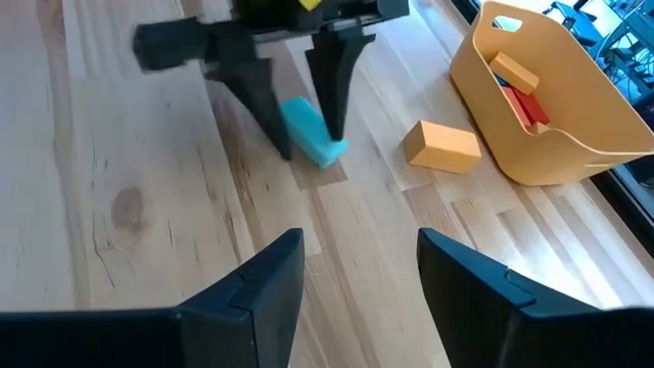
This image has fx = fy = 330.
If you stood behind the lens, would the teal block located at (309, 131) be on your right compared to the orange block located at (441, 145)?
[A] no [B] yes
Answer:
[A]
To push the teal block located at (309, 131) away from the orange block located at (441, 145), should I put my hand on the left or right side of the teal block located at (309, 131), as seen from the camera?
[A] left [B] right
Answer:
[B]
